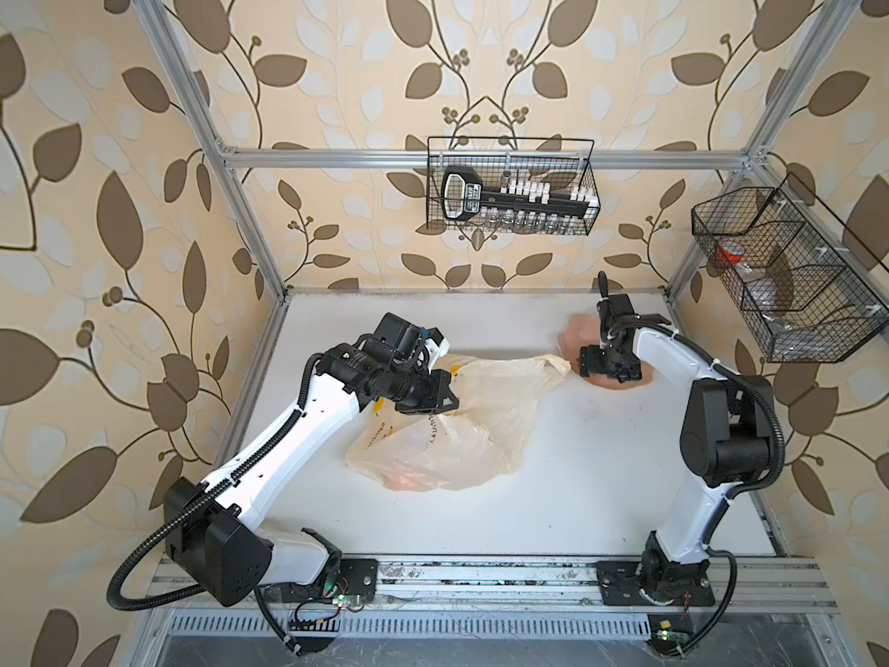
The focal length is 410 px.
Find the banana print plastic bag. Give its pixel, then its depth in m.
(472, 444), 0.719 m
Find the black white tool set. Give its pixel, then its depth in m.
(499, 204), 0.854 m
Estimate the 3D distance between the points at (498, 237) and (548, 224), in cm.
24.3
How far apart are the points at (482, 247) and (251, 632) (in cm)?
97.3
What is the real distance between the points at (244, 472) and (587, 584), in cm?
66.0
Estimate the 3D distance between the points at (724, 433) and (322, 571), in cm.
61.0
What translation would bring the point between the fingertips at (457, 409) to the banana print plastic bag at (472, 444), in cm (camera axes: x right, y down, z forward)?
2.6, 5.8, -2.1
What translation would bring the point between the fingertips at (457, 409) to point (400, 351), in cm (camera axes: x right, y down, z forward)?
-8.6, -10.9, -13.5
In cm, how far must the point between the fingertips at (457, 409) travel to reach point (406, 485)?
20.2
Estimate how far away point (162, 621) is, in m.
0.720
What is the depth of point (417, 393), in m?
0.643
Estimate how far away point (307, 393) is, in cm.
49.2
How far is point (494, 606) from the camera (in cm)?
73.4
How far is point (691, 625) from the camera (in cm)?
71.3
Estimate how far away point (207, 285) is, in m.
0.918
